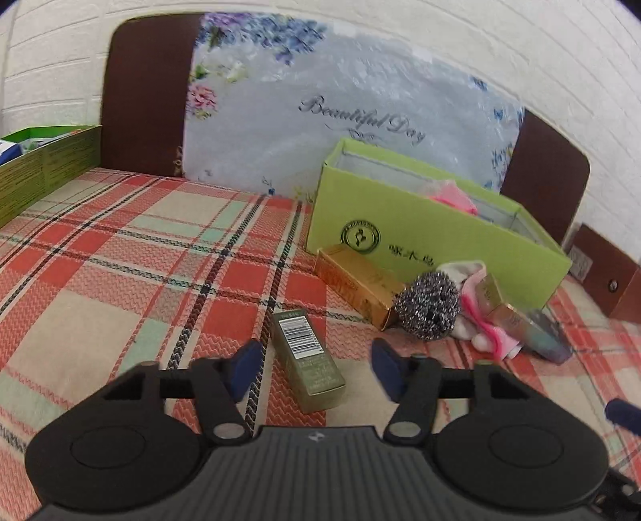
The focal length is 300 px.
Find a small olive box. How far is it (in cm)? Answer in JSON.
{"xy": [306, 360], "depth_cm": 15.7}
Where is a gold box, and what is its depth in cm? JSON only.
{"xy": [360, 286], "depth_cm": 22.4}
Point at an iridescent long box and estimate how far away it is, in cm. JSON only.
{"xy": [528, 324], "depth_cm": 20.5}
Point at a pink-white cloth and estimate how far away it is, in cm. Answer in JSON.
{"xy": [490, 332], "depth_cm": 20.9}
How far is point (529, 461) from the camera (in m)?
0.040
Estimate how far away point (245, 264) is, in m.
0.249
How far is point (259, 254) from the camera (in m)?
0.265
